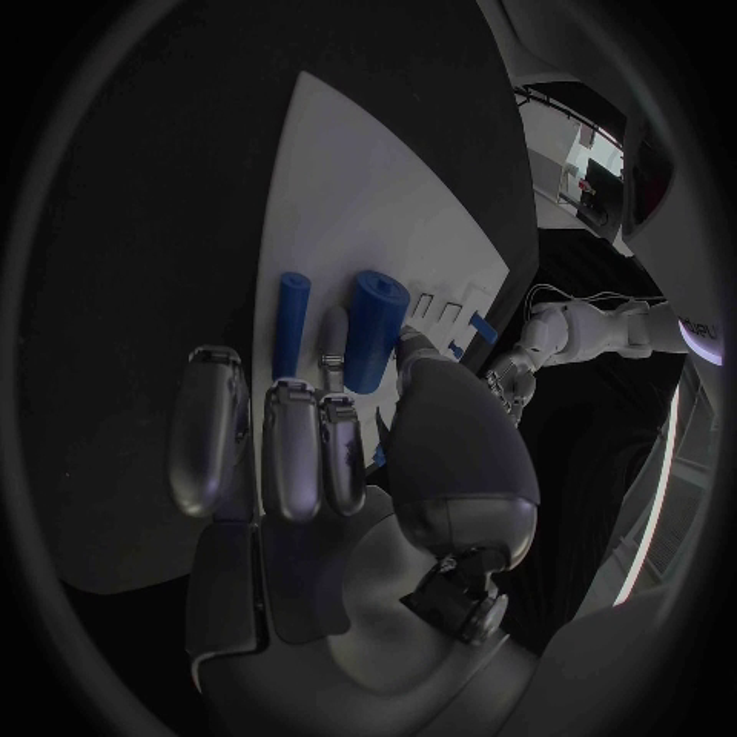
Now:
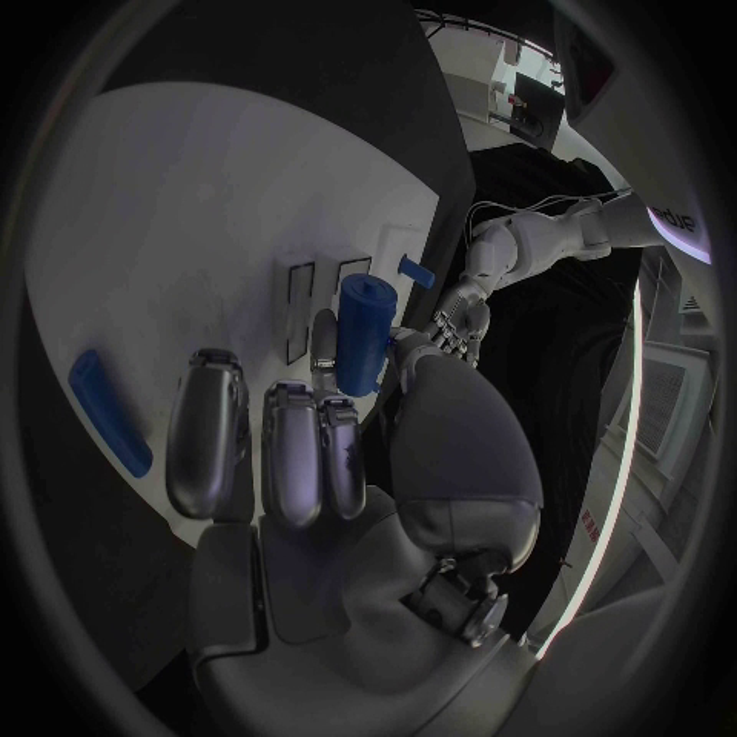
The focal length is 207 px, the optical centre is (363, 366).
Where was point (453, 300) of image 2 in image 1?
[505, 364]
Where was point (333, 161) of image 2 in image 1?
[456, 229]
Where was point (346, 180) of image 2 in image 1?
[459, 244]
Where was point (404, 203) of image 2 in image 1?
[485, 269]
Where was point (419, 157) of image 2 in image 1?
[503, 235]
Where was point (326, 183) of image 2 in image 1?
[449, 242]
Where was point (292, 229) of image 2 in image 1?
[424, 266]
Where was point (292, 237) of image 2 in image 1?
[423, 271]
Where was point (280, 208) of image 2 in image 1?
[424, 249]
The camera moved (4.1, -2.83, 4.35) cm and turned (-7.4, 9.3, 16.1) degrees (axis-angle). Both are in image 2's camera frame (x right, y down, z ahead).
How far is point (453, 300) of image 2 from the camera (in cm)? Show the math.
In image 1: (505, 364)
Lens distortion: too large to triangulate
Estimated depth ≈ 37.8 cm
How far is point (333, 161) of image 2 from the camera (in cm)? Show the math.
In image 1: (456, 229)
Lens distortion: too large to triangulate
Estimated depth ≈ 10.0 cm
